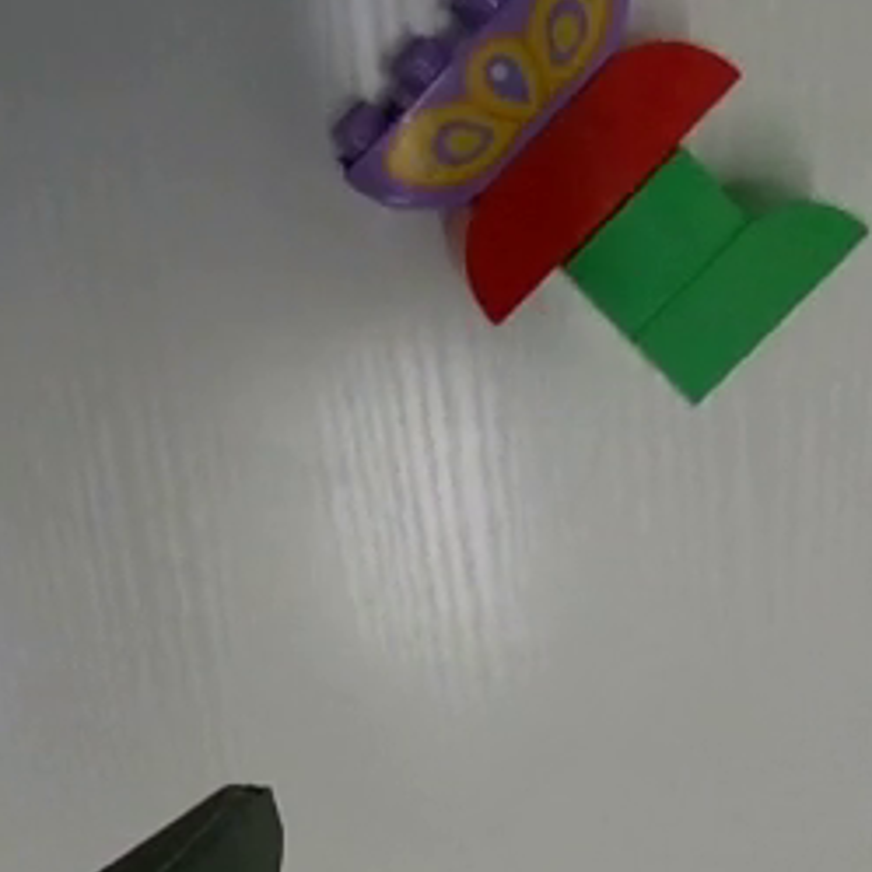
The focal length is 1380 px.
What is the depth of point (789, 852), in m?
0.354
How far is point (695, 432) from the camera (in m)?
0.302
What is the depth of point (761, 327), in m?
0.263
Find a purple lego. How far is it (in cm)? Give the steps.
Position in the image: (481, 85)
Edges: (452, 23), (550, 113)
Span in pixels = √((550 − 452)² + (113 − 23)²) = 133 px
Actual span ≈ 2.4 cm
Distance from the camera = focal length × actual span / span in pixels = 1380 × 2.4 / 133 = 24.9 cm
